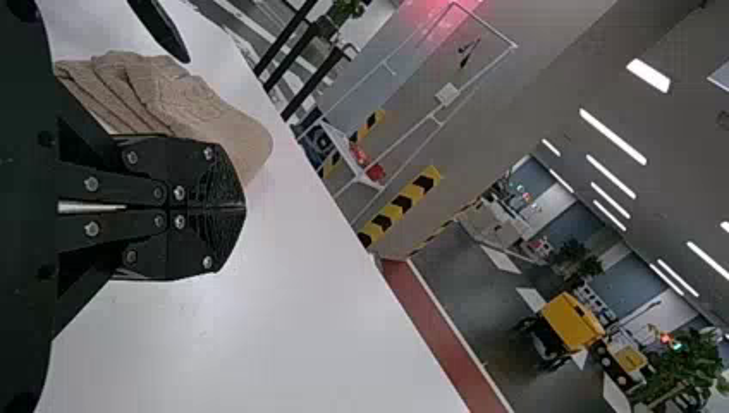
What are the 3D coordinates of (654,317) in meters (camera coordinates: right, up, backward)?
(7.998, -3.171, -10.407)

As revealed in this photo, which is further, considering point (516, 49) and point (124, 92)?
point (516, 49)

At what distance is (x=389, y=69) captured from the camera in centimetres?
252.6

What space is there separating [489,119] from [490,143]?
0.224 metres

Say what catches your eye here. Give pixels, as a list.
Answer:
- towel (205, 117)

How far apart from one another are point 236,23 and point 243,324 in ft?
17.764

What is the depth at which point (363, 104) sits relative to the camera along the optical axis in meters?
2.706

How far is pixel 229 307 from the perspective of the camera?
12.99 inches

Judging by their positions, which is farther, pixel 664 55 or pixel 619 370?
pixel 619 370

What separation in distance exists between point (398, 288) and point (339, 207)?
0.750 meters

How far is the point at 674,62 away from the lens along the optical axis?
121.38 inches

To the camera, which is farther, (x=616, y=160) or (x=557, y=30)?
(x=616, y=160)

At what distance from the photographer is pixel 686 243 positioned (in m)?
6.864

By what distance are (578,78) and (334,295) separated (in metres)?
2.472

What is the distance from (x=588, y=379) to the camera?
17.778 feet

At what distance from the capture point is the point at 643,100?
401.5 centimetres

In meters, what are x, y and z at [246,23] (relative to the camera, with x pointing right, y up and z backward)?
(-1.763, 2.594, -5.298)

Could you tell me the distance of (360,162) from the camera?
7.696ft
